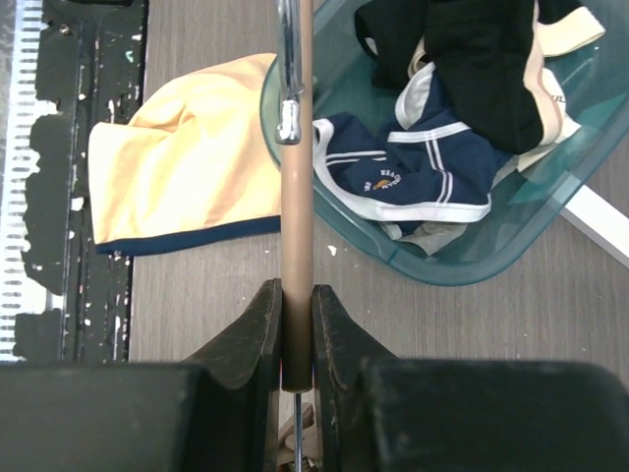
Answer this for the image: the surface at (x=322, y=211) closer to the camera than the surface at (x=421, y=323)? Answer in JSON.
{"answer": true}
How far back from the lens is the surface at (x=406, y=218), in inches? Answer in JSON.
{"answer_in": 14.3}
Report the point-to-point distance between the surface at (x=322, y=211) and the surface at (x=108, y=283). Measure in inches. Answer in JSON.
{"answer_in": 8.7}
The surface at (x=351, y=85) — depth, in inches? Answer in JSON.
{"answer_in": 16.7}
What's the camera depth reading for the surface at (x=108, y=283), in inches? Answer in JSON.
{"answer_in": 15.8}
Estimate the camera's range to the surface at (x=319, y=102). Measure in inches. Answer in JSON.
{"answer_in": 16.5}
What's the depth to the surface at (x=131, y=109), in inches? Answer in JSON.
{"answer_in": 16.4}
